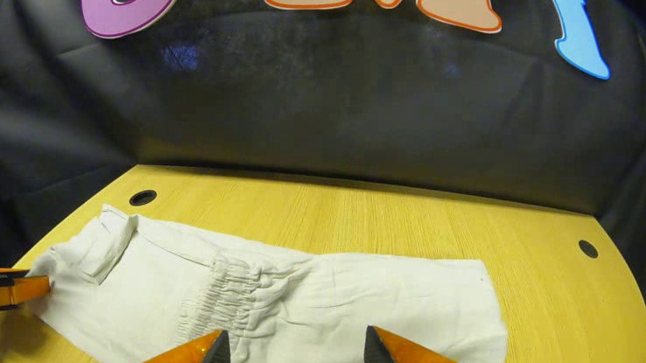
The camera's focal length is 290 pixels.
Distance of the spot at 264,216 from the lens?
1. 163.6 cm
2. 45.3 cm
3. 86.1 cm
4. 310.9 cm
2
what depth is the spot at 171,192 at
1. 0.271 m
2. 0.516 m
2
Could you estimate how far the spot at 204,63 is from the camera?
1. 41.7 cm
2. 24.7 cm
1
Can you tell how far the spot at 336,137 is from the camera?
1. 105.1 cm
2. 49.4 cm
2
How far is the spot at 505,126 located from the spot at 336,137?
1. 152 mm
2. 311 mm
2
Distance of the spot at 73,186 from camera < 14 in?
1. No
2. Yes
1
